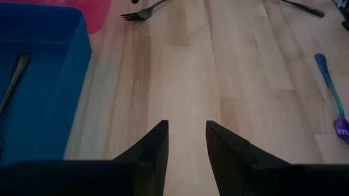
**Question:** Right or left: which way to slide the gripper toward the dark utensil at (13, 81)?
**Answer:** left

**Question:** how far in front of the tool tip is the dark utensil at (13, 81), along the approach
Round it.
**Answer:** about 0.15 m

